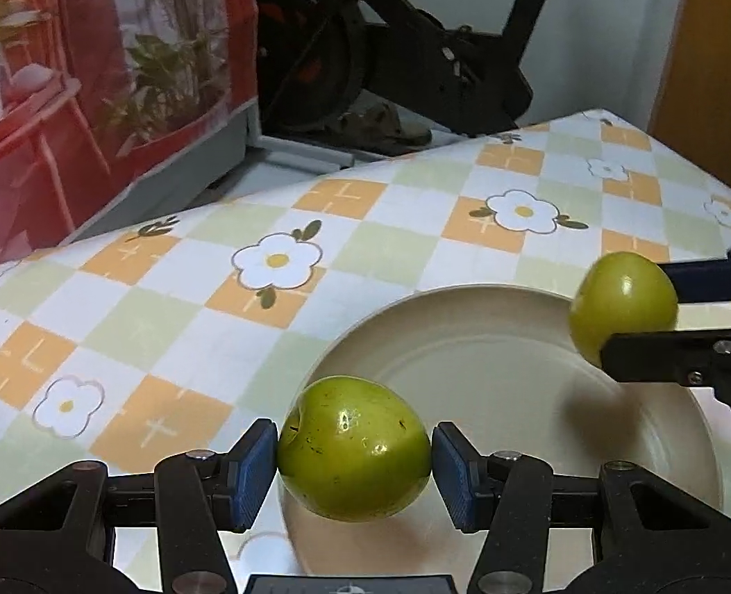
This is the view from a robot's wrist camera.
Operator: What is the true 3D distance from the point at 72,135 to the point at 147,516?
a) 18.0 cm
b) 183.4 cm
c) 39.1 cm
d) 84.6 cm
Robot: d
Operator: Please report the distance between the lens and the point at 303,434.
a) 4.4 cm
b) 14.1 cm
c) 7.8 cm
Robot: b
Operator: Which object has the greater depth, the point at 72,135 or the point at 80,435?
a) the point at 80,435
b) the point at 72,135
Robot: b
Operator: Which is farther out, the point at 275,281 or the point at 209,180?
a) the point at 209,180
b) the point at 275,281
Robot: a
